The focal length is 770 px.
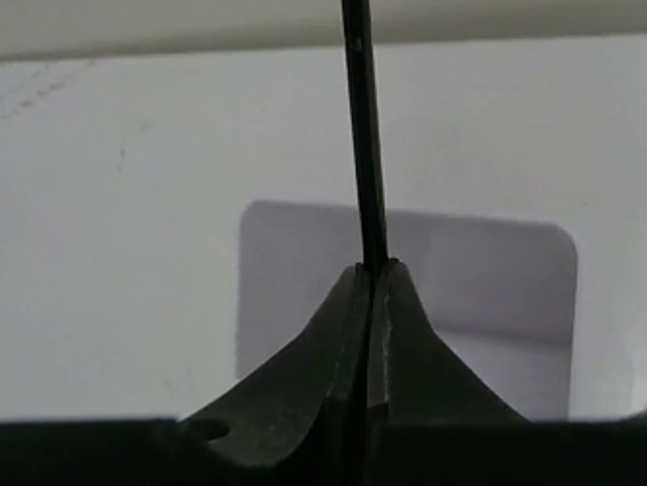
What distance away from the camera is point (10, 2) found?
43.3 cm

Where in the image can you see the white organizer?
(504,275)

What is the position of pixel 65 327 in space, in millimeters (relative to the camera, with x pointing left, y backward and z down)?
(130, -409, 42)

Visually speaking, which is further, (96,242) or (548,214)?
(96,242)

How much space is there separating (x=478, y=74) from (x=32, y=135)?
0.276 meters

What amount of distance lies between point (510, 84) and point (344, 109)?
0.083 meters

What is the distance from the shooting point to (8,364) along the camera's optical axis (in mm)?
418

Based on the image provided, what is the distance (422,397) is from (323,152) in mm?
296

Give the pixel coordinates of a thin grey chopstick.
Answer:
[348, 2]

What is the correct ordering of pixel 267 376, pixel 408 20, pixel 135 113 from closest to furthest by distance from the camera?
1. pixel 267 376
2. pixel 408 20
3. pixel 135 113

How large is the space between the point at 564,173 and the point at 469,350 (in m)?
0.084

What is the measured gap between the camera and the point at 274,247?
17.6 centimetres

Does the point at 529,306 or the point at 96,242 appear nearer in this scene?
the point at 529,306

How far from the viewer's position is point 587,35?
1.087 ft

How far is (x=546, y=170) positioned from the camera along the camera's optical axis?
1.041 feet

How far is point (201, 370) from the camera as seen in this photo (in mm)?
363

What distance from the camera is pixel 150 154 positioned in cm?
42.4

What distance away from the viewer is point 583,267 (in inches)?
11.73

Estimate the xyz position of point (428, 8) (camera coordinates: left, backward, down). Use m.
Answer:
(-0.050, -0.354, -0.111)
